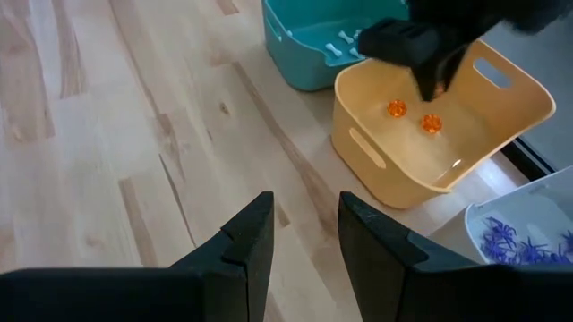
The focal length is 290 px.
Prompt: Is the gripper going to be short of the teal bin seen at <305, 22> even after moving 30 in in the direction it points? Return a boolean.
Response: false

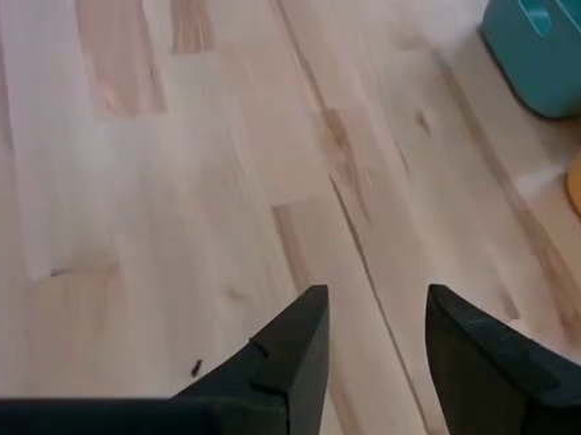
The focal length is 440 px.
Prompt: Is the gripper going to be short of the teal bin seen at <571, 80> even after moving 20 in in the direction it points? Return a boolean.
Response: false

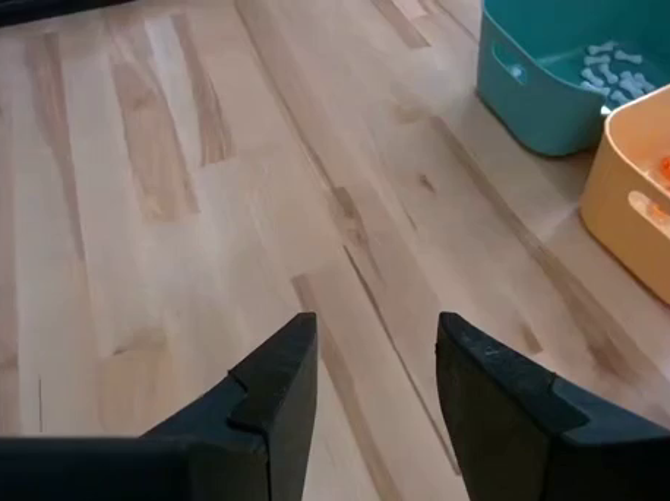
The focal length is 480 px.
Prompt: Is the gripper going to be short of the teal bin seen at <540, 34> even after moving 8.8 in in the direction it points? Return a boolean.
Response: true

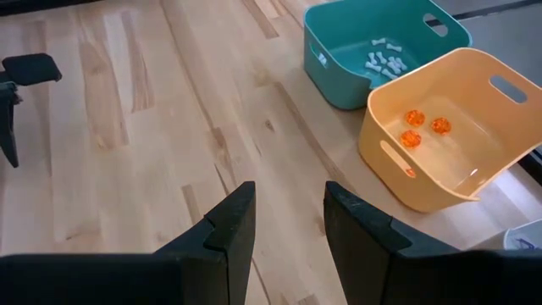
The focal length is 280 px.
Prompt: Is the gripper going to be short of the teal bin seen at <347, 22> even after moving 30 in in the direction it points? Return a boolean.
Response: false

